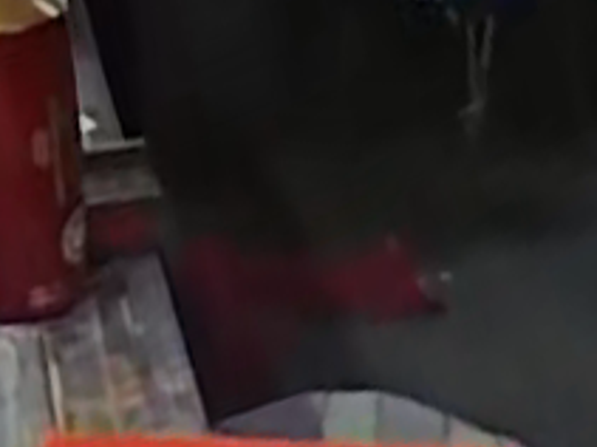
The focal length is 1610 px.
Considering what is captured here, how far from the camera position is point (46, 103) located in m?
0.898

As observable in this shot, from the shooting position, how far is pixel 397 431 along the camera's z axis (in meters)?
1.345

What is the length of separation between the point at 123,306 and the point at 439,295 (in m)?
2.099

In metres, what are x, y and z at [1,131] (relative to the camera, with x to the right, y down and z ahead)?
(-0.162, -0.050, 0.873)

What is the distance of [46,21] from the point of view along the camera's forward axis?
88.6 centimetres

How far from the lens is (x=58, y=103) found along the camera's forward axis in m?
0.907

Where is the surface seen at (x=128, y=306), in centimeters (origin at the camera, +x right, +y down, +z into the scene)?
(-9.8, 4.8, 92.1)

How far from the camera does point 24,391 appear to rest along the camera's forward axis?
83.3 cm

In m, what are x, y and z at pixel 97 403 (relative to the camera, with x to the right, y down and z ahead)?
(-0.102, 0.092, 0.814)

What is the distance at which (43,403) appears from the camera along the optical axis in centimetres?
82.2

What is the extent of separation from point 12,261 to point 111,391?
0.413ft

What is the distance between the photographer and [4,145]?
88.0 centimetres

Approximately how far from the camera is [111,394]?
2.688 ft

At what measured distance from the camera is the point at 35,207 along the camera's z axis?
89.8 cm
